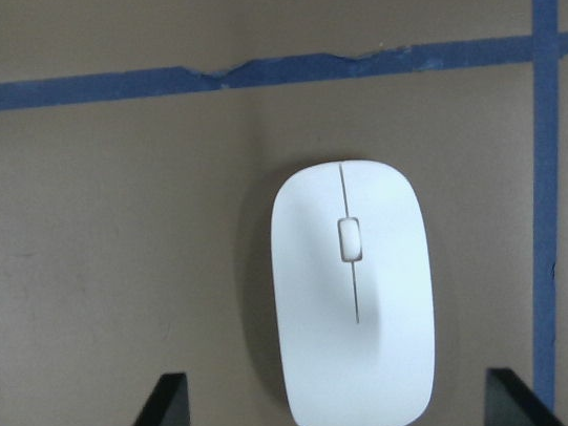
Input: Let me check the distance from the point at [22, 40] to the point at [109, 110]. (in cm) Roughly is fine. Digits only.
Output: 4
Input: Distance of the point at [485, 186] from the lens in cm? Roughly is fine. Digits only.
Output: 19
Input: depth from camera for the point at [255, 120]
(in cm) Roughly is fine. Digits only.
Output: 18
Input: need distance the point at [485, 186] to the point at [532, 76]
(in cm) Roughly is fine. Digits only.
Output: 4
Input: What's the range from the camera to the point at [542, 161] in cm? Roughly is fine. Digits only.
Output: 19
